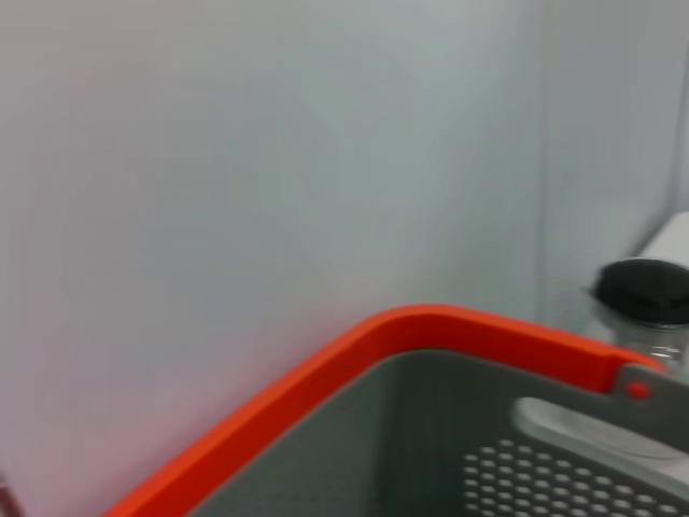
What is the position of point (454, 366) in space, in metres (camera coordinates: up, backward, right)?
(-0.055, -0.347, 0.062)

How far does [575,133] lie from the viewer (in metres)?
0.525

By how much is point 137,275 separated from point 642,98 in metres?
0.536

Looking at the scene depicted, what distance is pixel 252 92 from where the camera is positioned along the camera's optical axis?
27.4 cm

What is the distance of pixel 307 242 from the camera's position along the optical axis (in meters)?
0.323

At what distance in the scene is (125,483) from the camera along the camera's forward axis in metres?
0.279

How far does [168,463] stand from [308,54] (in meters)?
0.184

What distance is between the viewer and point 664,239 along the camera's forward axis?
730 millimetres

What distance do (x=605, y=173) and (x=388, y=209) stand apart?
0.317 meters

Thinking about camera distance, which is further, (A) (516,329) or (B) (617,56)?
(B) (617,56)

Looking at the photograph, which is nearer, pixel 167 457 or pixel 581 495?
pixel 167 457

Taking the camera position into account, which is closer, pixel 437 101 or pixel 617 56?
pixel 437 101

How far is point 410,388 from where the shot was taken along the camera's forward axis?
358 mm

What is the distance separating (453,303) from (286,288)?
164 mm

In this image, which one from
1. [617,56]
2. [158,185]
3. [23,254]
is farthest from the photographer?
[617,56]

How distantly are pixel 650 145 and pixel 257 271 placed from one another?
526mm

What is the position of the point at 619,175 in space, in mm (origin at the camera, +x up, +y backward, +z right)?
(83, -625, 266)

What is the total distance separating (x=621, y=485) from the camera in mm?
321

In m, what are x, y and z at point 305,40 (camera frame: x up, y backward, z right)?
(0.097, -0.288, -0.014)

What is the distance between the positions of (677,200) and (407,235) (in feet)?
1.796

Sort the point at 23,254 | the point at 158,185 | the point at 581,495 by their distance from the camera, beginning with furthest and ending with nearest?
the point at 581,495 → the point at 158,185 → the point at 23,254

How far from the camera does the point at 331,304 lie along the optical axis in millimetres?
349

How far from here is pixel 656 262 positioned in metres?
0.476
